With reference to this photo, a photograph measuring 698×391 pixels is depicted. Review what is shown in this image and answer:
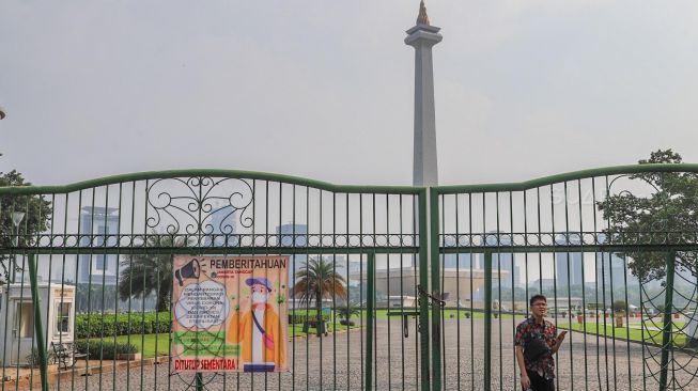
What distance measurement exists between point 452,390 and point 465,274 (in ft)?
14.0

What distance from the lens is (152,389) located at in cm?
1200

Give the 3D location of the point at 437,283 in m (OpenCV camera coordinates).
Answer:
(0.87, 0.87, 6.61)

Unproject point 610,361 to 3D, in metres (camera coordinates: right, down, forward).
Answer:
(6.40, 4.06, 16.39)

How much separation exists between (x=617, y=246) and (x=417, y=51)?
3111 cm

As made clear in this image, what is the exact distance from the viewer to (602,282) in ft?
21.9

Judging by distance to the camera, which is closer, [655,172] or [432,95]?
[655,172]

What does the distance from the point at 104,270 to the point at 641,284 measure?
17.5 feet

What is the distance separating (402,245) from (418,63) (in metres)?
30.7

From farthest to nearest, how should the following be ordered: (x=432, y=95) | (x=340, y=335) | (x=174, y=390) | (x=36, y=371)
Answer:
(x=432, y=95) > (x=340, y=335) > (x=36, y=371) > (x=174, y=390)

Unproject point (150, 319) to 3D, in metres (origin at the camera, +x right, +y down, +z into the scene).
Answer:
(-6.68, 4.18, 22.52)

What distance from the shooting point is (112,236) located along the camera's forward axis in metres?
6.71

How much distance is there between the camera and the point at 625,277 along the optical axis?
256 inches

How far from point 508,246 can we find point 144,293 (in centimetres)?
360

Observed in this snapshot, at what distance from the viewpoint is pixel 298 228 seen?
6.97 meters

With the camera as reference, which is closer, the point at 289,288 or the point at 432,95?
the point at 289,288

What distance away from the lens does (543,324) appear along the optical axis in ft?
20.2

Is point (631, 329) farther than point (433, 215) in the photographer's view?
Yes

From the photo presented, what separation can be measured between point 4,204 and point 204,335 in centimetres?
1491

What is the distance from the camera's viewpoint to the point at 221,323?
672 cm

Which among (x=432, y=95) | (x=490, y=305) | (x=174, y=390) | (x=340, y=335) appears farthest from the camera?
(x=432, y=95)

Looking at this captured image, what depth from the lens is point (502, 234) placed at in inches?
263

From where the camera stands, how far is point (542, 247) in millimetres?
6676
